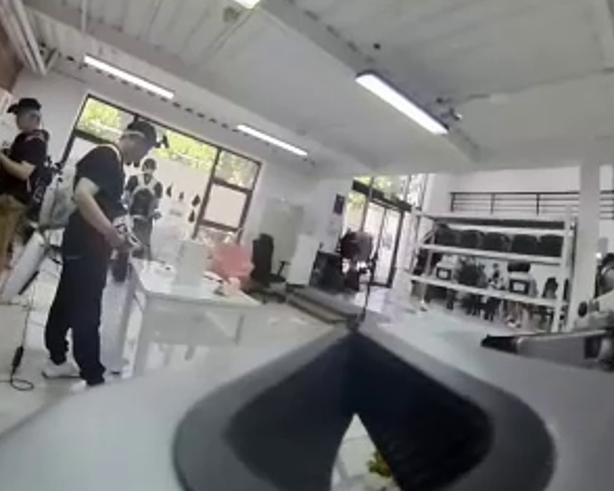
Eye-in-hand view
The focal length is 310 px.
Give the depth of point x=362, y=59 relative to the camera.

8.0 feet

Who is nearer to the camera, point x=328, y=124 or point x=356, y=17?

Point x=356, y=17

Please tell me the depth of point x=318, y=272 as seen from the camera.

20.1 feet

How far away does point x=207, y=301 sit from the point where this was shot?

5.3 feet

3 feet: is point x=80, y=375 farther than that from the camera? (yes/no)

Yes

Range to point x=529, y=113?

8.5 feet

